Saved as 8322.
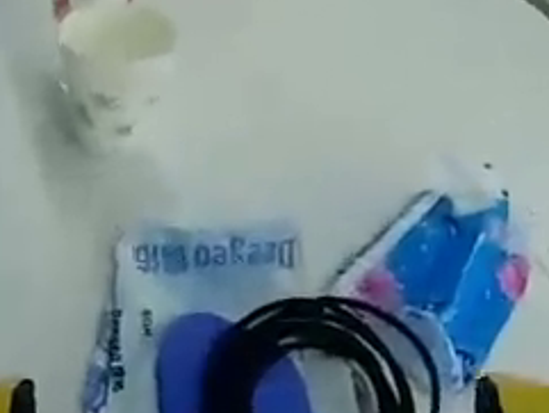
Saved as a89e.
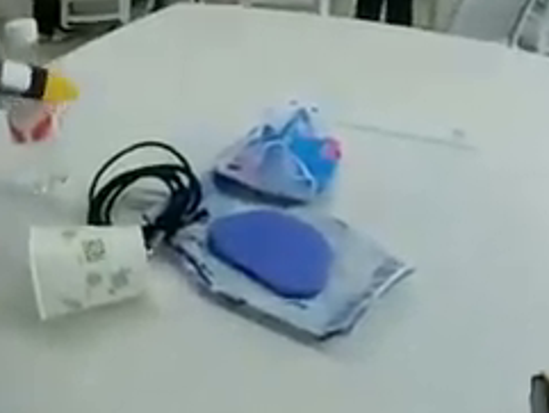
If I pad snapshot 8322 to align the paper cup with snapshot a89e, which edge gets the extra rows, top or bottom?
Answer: top
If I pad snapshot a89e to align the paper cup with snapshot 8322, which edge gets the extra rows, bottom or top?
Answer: bottom
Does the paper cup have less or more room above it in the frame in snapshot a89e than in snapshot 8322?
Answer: more
